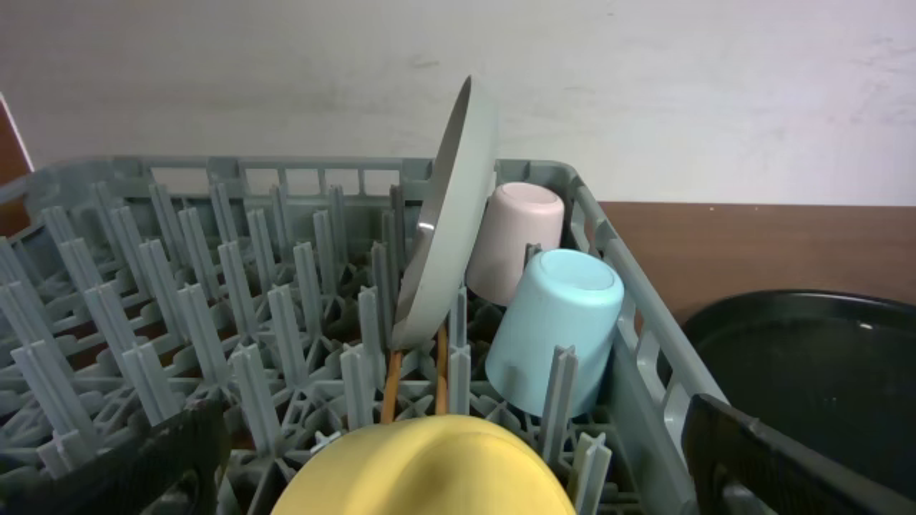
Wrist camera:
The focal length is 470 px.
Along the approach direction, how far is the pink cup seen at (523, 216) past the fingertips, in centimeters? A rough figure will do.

Around 25 cm.

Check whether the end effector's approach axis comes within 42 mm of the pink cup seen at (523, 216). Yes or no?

No.

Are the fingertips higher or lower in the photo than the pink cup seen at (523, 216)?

Lower.

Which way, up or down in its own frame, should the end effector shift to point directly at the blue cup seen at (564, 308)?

Down.

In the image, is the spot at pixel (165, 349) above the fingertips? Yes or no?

Yes.

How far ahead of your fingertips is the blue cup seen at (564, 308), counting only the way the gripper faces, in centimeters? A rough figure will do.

Around 14 cm.

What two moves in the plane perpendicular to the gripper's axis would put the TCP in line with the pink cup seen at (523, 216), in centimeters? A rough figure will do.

Right: 5 cm, down: 5 cm.

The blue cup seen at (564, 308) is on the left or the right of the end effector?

Right.

